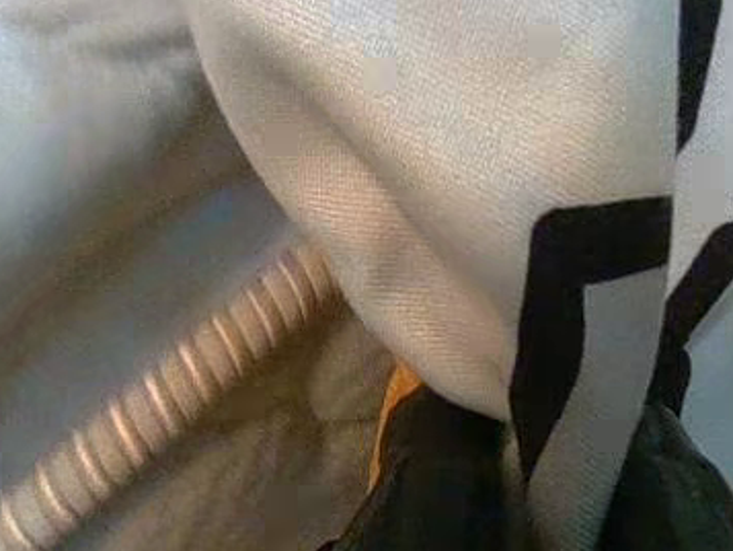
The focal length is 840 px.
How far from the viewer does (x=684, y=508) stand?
2.42 inches

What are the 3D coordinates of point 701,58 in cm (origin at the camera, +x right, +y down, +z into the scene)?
(2.9, -1.9, 7.1)

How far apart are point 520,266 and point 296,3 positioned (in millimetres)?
25

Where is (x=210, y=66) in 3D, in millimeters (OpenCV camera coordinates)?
(-13, -17, 75)

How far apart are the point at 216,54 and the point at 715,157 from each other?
0.044 meters

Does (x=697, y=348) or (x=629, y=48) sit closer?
(x=629, y=48)

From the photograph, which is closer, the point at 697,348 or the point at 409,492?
the point at 409,492

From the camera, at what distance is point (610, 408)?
2.52 inches

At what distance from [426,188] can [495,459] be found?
0.95 inches

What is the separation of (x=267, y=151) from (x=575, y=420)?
3.6cm

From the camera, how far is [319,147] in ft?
0.240

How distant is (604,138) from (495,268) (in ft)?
0.040

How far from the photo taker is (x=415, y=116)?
63 mm

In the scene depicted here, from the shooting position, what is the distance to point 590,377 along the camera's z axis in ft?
0.207

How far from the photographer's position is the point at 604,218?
6.0 cm

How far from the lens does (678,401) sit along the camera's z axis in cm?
8.9

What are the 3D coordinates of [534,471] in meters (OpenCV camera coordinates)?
(0.014, 0.016, 0.067)

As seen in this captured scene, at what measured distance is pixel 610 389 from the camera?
2.50 inches

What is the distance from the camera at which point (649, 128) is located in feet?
0.201
